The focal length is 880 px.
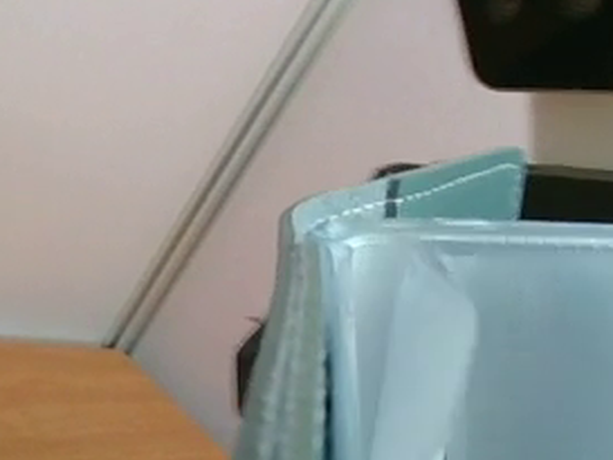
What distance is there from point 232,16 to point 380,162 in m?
0.21

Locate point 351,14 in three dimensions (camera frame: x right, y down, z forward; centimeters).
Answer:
(5.0, -23.5, 100.0)

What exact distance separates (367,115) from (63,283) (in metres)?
0.37

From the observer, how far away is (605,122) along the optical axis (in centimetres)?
19.4

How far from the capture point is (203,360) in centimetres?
100.6

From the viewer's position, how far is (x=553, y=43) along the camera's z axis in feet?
0.62

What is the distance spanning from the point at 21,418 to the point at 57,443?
3.9 cm

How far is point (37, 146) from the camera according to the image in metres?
0.82

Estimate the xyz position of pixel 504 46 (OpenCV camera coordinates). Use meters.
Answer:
(0.043, -0.040, 0.196)

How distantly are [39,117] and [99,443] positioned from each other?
30.0 cm

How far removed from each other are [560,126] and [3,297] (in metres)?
0.78

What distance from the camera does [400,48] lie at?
0.96 metres

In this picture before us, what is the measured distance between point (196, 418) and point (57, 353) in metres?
0.18

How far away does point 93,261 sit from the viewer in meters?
0.96

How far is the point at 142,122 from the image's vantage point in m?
0.91

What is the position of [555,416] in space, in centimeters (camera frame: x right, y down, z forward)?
(3.2, 2.4, 11.1)

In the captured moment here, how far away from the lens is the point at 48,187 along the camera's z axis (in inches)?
33.92

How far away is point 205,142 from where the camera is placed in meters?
0.99
